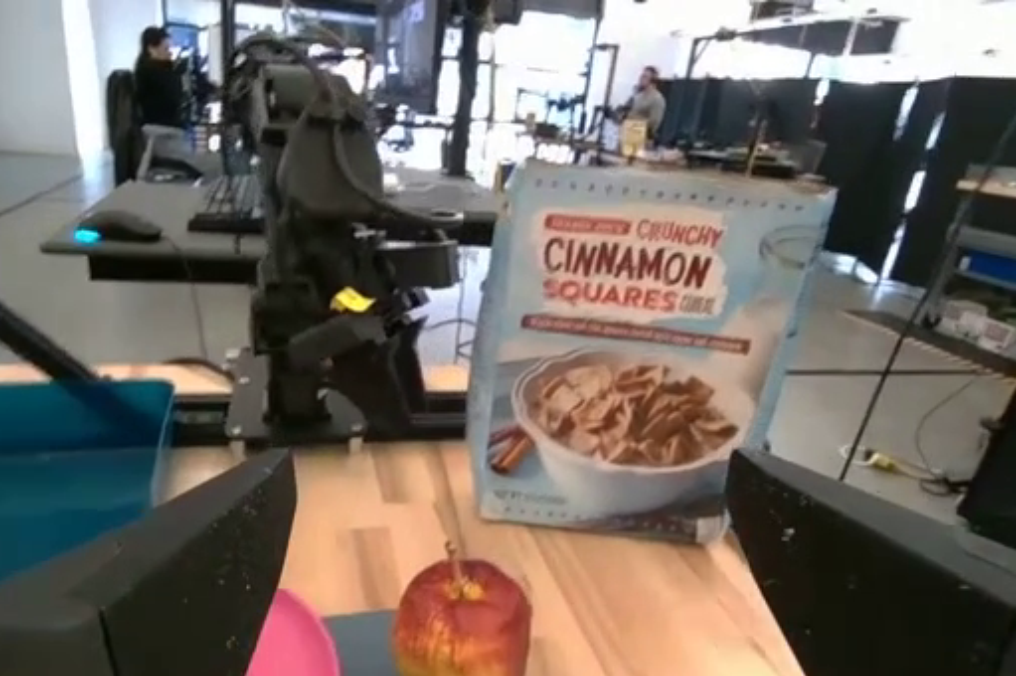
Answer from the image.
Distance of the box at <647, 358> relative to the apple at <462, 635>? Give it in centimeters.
About 23.9 centimeters apart.
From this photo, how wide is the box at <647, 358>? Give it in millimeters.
About 216 millimeters.
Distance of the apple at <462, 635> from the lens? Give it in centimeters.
It's roughly 31.1 centimeters from the lens.
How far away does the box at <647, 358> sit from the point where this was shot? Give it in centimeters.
Its depth is about 45.9 centimeters.
